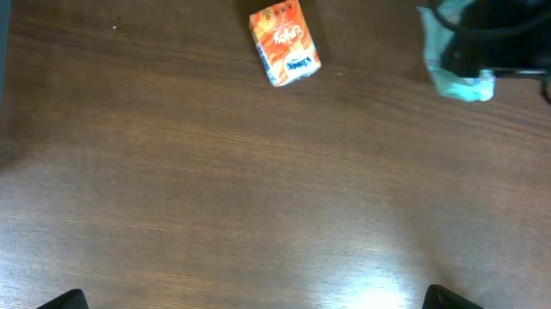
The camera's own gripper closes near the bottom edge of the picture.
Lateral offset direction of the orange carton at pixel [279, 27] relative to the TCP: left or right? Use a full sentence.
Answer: Relative to the end effector, the orange carton at pixel [279, 27] falls on the right.
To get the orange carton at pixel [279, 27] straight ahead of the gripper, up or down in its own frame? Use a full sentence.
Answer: In the tool frame, pointing straight at the orange carton at pixel [279, 27] requires the gripper to move up.
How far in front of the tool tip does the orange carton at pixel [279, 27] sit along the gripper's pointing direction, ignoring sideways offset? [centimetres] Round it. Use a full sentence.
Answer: In the gripper's forward direction, the gap from the tips to the orange carton at pixel [279, 27] measures 30 cm.
